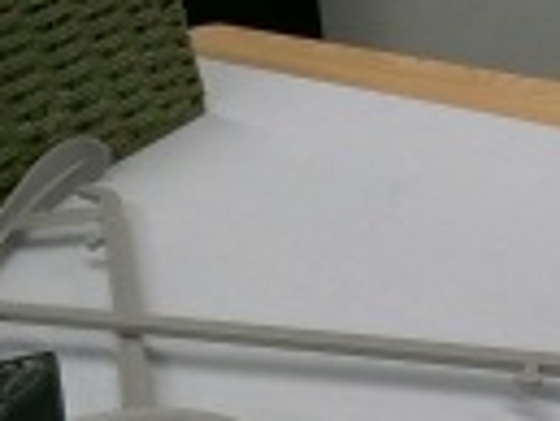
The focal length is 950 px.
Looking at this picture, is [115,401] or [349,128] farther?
[349,128]

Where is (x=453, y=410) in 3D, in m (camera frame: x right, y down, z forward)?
(0.063, 0.072, 0.331)

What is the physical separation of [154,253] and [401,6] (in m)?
1.404

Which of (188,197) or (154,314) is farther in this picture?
(188,197)

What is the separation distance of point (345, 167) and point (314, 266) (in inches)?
3.74

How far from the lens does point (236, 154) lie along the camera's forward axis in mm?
548

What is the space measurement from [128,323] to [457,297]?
0.456ft

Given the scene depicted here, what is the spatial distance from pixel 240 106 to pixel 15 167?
0.149 metres

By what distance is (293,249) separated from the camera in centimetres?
44.8

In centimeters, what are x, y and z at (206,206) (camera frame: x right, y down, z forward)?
(-3.6, -0.1, 50.3)

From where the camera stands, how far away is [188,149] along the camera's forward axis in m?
0.567

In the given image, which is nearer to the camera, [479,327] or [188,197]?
[479,327]

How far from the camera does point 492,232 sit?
0.430m

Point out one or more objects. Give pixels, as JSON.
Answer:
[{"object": "hangers", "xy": [371, 340]}]

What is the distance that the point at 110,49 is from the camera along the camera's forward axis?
21.76 inches

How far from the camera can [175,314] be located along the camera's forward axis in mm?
421

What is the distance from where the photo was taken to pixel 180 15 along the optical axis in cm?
58.1

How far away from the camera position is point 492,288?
39.2 cm
